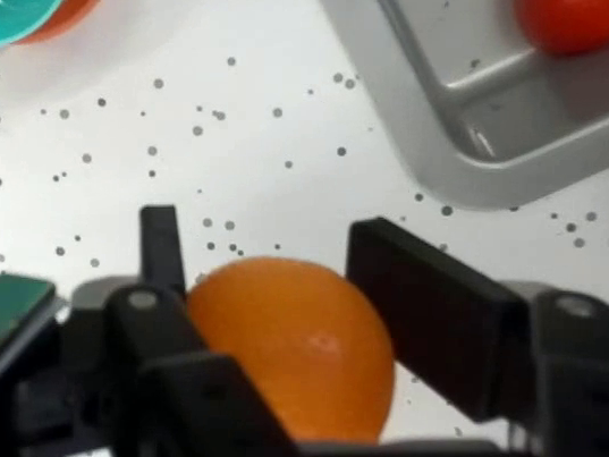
1. Please compute the straight-line distance between the sink at 404,132 and the orange toy at 302,353.
[A] 28.4 centimetres
[B] 6.5 centimetres
[C] 13.6 centimetres
[C] 13.6 centimetres
2. Please compute the straight-line distance between point 558,238 and the white speckled countertop at 137,155.
[A] 8.0 centimetres
[B] 13.3 centimetres
[B] 13.3 centimetres
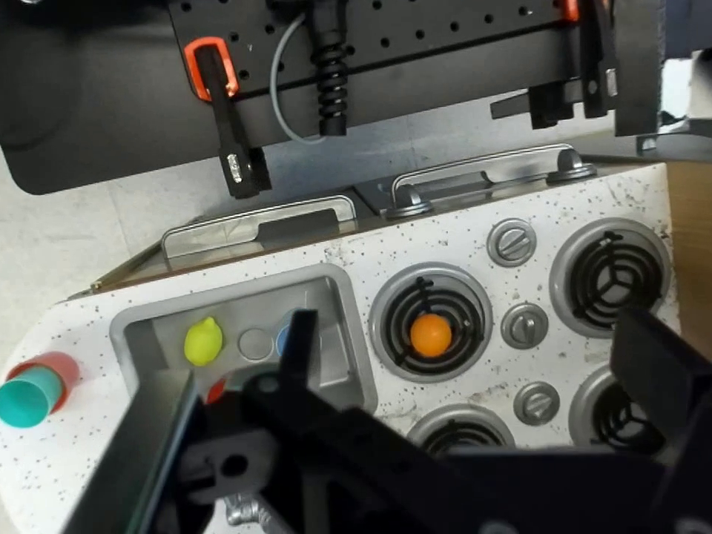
3. Please compute the straight-line distance between the sink at 356,333 and point 535,99.
[A] 29.2 centimetres
[B] 57.7 centimetres
[C] 113.8 centimetres
[A] 29.2 centimetres
4. Please compute the straight-line distance between point 503,343 and point 400,337.
[A] 7.0 centimetres
[B] 11.8 centimetres
[B] 11.8 centimetres
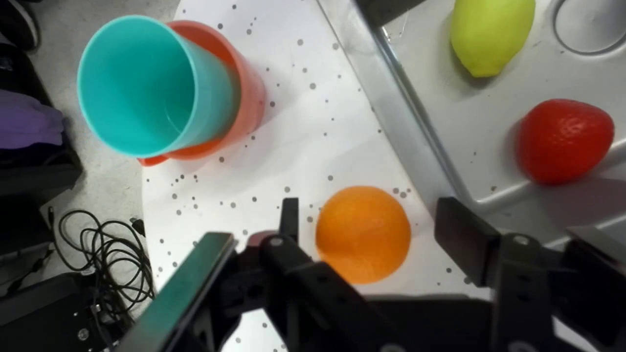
5. Please compute the straight-line distance between point 453,123 and the rectangular grey sink at 400,117.
[A] 7.5 centimetres
[B] 10.5 centimetres
[C] 3.7 centimetres
[D] 5.3 centimetres
[A] 7.5 centimetres
6. Please compute the straight-line distance between point 109,297 and the round bright-orange toy ball at 363,234.
[A] 195.7 centimetres
[B] 96.2 centimetres
[B] 96.2 centimetres
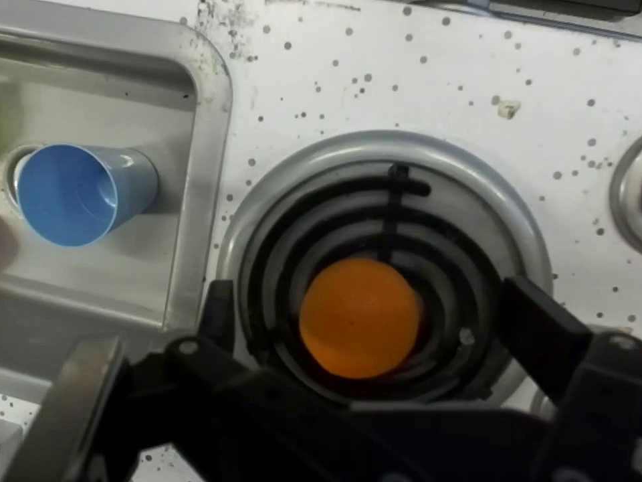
7. Please compute the straight-line distance between the gray sink at 99,88 and point 404,88.
[A] 17.9 centimetres
[B] 37.5 centimetres
[A] 17.9 centimetres
8. Please compute the straight-line distance between point 570,117 and the black burner at 386,146.
[A] 7.1 centimetres
[B] 15.5 centimetres
[A] 7.1 centimetres
